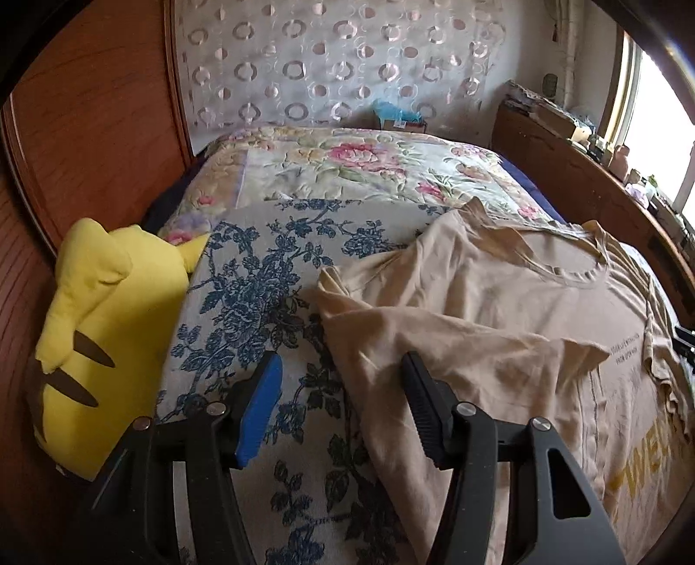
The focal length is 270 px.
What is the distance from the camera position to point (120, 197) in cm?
48.7

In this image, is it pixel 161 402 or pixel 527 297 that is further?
pixel 527 297

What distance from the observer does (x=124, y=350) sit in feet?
0.805

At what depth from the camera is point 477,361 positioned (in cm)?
12.1

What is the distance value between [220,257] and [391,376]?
13.5 cm

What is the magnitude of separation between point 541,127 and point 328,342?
2010 millimetres

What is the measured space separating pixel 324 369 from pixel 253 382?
0.148 feet

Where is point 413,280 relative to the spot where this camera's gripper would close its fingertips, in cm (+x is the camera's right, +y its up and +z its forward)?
(4.2, 4.2, 2.0)

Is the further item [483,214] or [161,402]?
[483,214]

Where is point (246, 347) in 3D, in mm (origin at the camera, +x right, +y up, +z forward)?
(-49, -29, 132)

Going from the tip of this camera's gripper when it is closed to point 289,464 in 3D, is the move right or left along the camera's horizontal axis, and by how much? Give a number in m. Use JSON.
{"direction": "left", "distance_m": 0.022}

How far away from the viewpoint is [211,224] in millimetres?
523

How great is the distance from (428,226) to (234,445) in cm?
19.2

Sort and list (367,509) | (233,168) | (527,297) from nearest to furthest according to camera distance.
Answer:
1. (367,509)
2. (527,297)
3. (233,168)

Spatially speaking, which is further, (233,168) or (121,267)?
(233,168)

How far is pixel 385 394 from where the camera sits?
0.107 m

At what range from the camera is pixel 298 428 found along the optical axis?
0.356ft

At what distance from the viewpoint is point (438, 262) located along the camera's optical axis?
16.5cm

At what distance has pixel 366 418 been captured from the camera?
0.103 metres

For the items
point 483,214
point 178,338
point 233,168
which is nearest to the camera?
point 178,338

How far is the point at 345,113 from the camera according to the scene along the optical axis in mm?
1555

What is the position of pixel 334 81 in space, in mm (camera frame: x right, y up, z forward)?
(-39, 1379, 1367)

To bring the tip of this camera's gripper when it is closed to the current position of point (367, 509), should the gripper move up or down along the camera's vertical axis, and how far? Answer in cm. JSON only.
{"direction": "down", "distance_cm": 5.6}

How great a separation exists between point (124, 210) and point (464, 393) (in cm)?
78.5

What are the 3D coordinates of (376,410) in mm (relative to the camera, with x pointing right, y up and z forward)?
(15, -49, 104)

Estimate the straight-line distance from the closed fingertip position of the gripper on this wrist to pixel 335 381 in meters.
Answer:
0.010

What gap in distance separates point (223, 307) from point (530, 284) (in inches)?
8.33
